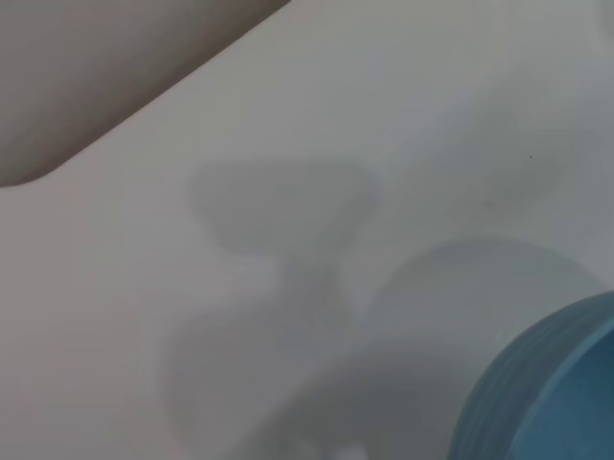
The spot at pixel x=471, y=287 sits 30cm from the camera.
A string stretched from the spot at pixel x=348, y=160 to the spot at pixel x=482, y=130 would measure 8cm.
Measured from the camera, the spot at pixel x=380, y=265 is 31cm away.
Measured from the camera, the spot at pixel x=315, y=56 is 36cm away.
The actual distance between the spot at pixel x=315, y=56 and the spot at pixel x=471, y=287 is close to 17cm.
The spot at pixel x=92, y=174 appears at a camera distance of 34cm.
The distance from the camera to the spot at pixel x=482, y=130 is 33cm.
The range from the camera to the spot at pixel x=348, y=160 is 33cm.
